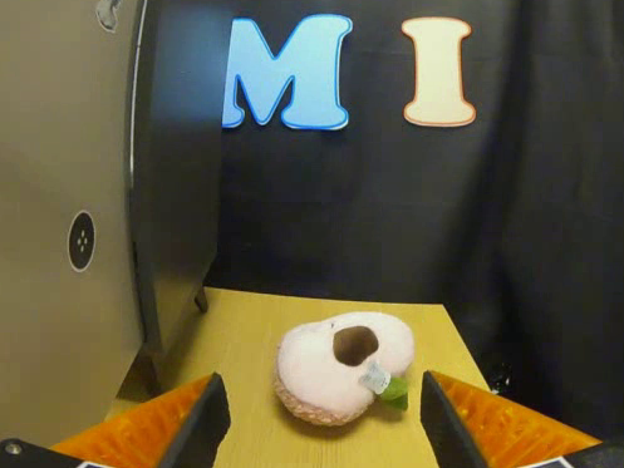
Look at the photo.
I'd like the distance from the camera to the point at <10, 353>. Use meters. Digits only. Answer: 0.158
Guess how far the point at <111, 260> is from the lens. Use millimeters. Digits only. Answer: 291
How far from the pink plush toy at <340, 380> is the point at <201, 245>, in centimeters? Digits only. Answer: 28.0
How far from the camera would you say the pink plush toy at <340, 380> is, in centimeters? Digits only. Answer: 42.6
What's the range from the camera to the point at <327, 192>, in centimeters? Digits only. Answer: 83.5
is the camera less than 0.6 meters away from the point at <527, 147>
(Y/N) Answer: N
